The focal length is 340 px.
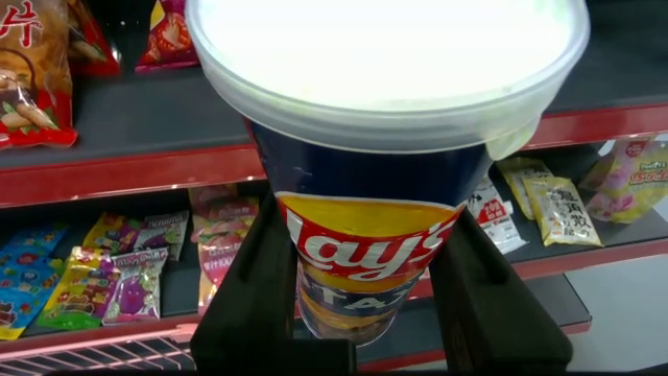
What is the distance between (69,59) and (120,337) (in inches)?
19.59

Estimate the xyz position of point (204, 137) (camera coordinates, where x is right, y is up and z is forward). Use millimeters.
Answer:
(-139, 63, 355)

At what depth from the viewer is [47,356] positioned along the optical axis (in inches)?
27.86

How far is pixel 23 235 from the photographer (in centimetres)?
76.5

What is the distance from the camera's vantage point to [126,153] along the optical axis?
1.132ft

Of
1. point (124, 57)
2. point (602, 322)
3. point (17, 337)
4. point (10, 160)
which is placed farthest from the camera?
point (602, 322)

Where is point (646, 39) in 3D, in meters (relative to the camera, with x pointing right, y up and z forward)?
(0.477, 0.244, 0.518)

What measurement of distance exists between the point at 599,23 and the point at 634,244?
52.3cm

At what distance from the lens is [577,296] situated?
1112mm

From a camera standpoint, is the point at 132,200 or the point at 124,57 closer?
the point at 124,57

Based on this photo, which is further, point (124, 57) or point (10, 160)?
point (124, 57)

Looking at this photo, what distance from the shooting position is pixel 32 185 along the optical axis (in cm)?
34.6

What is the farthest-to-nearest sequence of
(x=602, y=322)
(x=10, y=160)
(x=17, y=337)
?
(x=602, y=322) > (x=17, y=337) > (x=10, y=160)

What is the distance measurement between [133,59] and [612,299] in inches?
62.48

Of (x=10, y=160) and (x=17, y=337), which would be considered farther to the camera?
(x=17, y=337)

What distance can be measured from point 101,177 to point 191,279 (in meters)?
0.404

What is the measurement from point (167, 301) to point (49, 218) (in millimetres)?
390

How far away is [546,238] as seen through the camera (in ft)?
2.505

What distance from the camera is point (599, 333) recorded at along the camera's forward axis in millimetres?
1119

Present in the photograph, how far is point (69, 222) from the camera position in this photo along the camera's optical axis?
78.6 cm

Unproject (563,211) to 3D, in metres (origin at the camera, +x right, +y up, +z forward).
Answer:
(0.538, -0.033, 0.799)

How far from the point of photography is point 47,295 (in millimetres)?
705

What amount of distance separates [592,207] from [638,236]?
115 millimetres
